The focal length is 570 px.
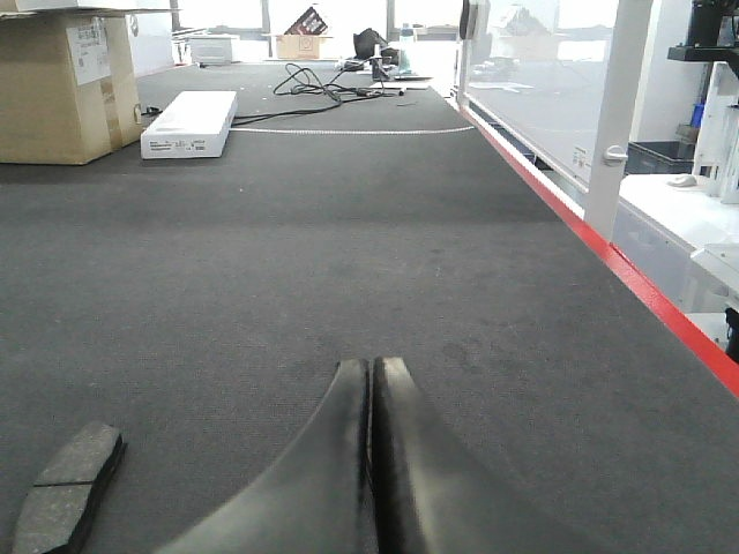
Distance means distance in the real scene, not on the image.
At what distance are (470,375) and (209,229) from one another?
0.423 m

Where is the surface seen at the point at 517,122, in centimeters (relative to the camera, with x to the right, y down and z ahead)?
(30.9, -28.1, 118.1)

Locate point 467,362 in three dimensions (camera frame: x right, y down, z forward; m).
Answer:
(0.078, 0.082, 0.449)

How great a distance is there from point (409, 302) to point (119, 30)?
917mm

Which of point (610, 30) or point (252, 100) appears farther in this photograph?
point (252, 100)

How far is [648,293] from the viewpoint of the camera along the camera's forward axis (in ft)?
1.857

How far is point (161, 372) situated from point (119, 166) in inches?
26.98

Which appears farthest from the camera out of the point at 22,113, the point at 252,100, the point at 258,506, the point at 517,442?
the point at 252,100

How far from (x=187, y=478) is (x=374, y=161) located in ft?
2.645

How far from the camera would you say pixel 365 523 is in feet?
0.228

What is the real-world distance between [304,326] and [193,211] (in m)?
0.360

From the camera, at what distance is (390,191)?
89.2 centimetres

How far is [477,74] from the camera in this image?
5.280ft

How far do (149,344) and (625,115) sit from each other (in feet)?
1.994

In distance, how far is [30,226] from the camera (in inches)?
28.57

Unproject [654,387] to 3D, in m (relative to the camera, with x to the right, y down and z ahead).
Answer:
(0.210, 0.095, 0.422)

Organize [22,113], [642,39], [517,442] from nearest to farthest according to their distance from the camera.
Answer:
[517,442], [642,39], [22,113]

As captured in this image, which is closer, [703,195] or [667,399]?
[667,399]

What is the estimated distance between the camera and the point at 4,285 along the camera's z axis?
571 mm

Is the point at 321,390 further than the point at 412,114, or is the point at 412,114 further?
the point at 412,114

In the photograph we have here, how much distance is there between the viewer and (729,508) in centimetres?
32.0

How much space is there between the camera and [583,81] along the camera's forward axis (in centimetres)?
82.6

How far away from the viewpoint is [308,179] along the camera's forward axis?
94.5 centimetres
